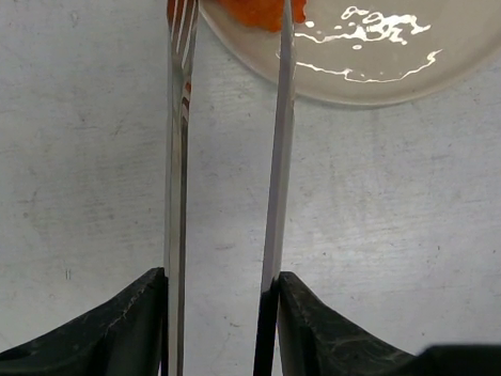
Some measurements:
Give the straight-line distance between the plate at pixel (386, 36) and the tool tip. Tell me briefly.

The Euclidean distance from the gripper fingertips to the plate at pixel (386, 36) is 167 millimeters.

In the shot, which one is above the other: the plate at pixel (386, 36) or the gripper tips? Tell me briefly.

In the shot, the plate at pixel (386, 36) is above the gripper tips.

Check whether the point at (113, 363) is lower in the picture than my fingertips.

Yes.

